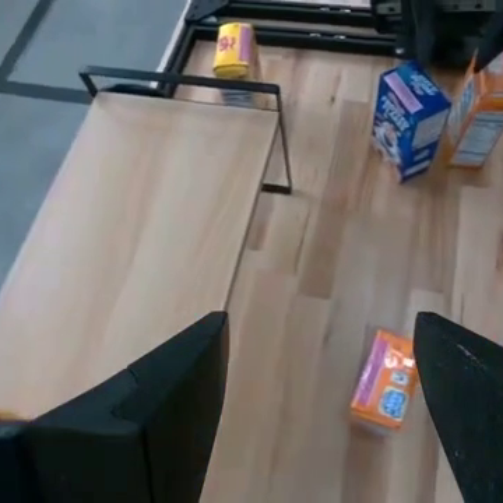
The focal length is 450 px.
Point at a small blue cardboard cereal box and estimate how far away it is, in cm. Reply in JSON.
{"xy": [412, 99], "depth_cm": 46.2}
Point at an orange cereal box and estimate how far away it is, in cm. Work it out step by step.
Position in the image: (387, 383)
Edges: (371, 426), (403, 338)
Apparent span = √((403 − 371)² + (426 − 338)²) = 94 px
Actual span ≈ 7.3 cm
Depth = focal length × actual span / apparent span = 450 × 7.3 / 94 = 34.9 cm
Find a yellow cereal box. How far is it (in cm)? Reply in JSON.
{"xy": [235, 64], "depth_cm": 50.1}
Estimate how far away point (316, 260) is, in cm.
53.2
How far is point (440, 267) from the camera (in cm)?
51.5
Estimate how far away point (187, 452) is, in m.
0.08
